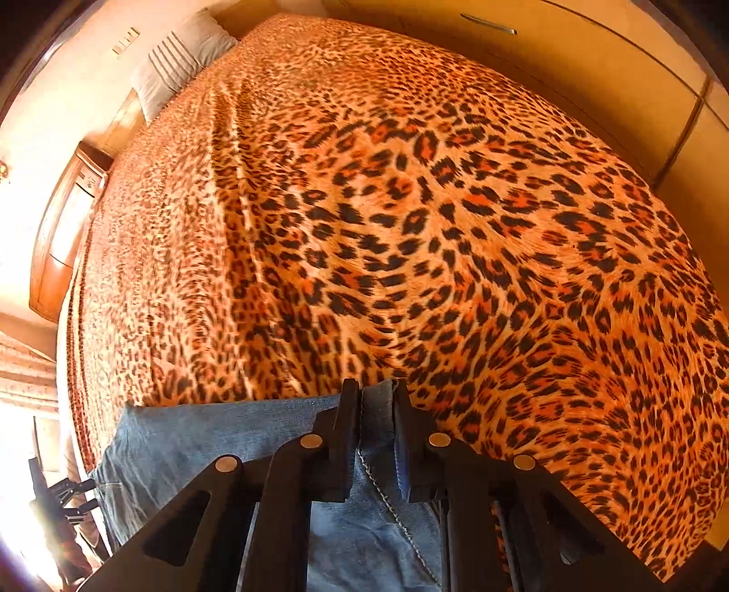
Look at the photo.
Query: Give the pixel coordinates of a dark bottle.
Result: I'd need a view that shows the dark bottle, and this one doesn't.
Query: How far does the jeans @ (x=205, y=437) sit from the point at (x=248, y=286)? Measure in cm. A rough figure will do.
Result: Somewhere around 11 cm.
